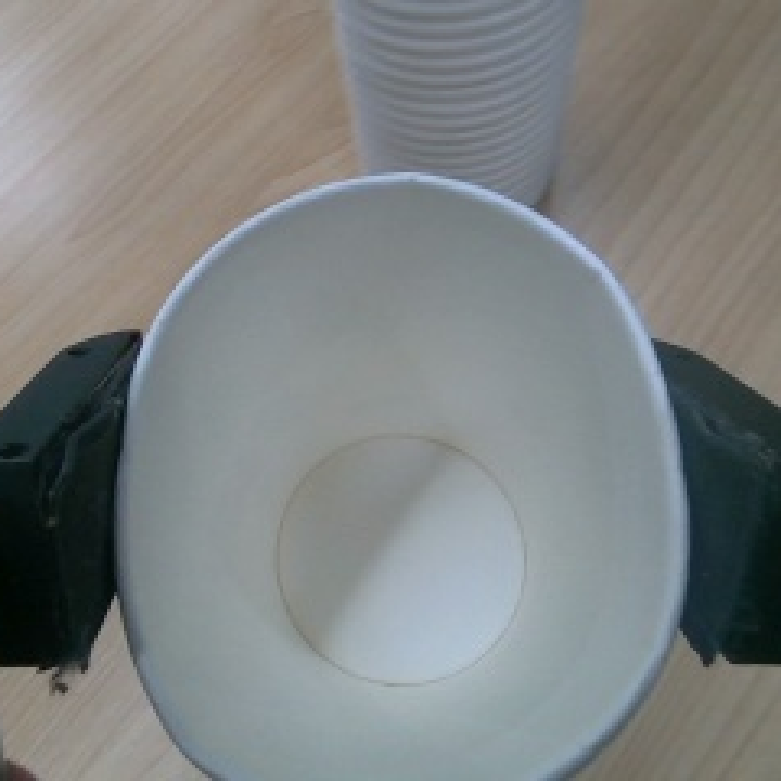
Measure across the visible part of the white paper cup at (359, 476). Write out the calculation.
Real span ~ 6.9 cm
Endpoints: (122, 476), (681, 476)
Span in pixels = 681 - 122 = 559 px
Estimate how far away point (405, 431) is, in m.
0.135
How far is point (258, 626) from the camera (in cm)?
10.9
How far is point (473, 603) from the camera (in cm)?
11.8
